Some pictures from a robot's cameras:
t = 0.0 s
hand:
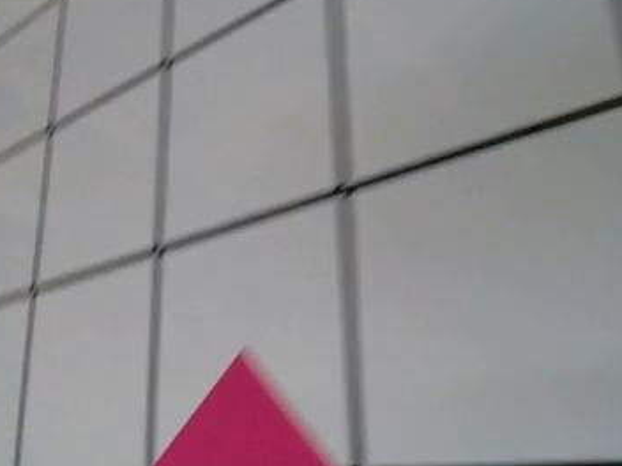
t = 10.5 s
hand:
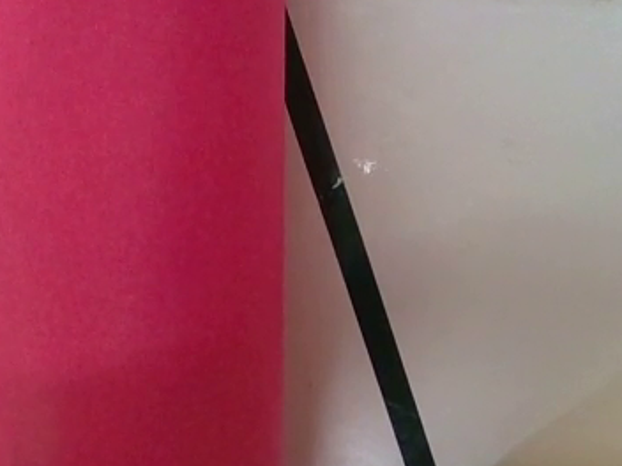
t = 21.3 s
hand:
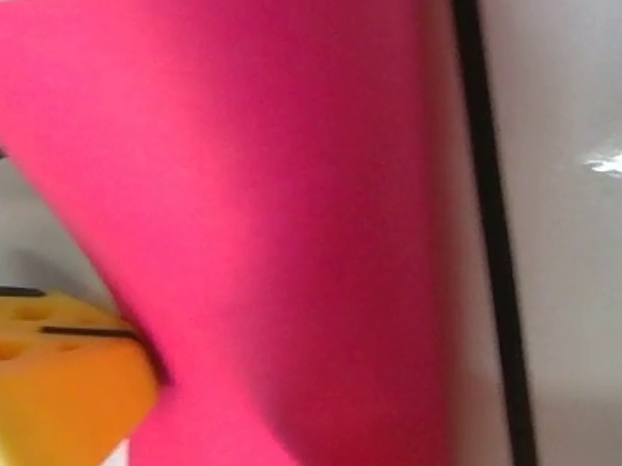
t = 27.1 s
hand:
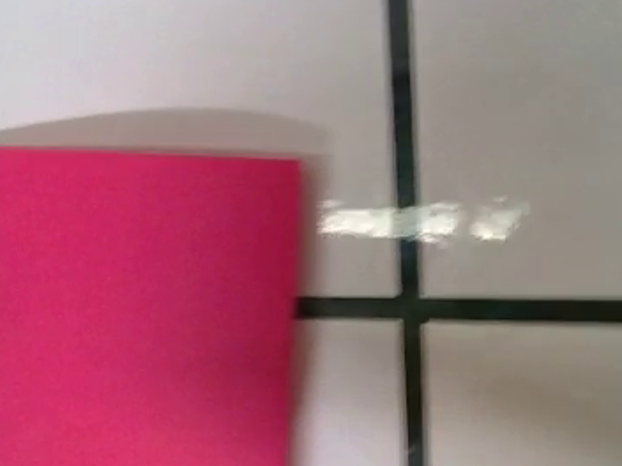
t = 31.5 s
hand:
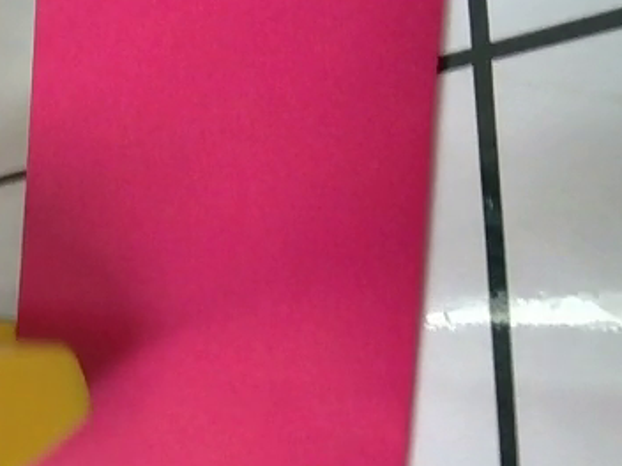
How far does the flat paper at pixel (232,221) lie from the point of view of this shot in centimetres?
approx. 16cm

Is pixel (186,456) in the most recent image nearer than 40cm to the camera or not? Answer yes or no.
yes

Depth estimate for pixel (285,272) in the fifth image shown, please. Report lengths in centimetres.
approx. 16cm

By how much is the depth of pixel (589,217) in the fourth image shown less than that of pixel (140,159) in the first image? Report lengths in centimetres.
23cm

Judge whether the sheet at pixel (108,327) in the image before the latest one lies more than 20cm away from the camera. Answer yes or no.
no

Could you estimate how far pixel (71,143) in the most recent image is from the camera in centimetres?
approx. 16cm

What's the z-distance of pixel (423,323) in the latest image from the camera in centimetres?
approx. 15cm

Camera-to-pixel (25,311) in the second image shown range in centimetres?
approx. 9cm

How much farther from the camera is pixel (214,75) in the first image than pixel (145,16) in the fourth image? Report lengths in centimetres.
20cm

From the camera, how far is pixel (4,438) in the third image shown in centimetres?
approx. 12cm

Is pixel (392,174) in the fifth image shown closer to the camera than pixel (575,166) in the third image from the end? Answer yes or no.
no

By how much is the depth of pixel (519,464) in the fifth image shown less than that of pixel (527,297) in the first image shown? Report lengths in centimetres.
7cm

